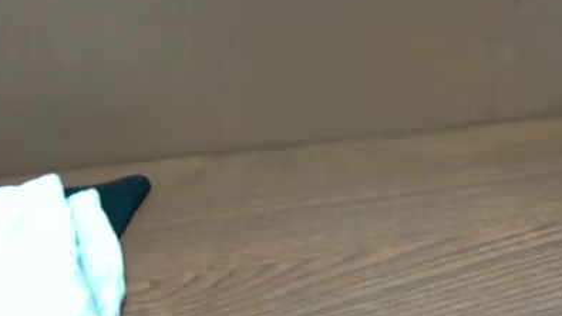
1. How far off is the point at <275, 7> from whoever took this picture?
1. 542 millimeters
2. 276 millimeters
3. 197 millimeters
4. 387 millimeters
1
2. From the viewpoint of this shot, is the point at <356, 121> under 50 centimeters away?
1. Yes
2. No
2
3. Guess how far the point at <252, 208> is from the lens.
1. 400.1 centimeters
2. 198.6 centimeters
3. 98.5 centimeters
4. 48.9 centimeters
4
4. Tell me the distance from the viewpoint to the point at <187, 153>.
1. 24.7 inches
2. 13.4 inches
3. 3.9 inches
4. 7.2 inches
1
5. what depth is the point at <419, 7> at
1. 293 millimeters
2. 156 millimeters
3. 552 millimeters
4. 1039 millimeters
3
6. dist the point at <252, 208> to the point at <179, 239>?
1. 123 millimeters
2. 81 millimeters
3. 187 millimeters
2
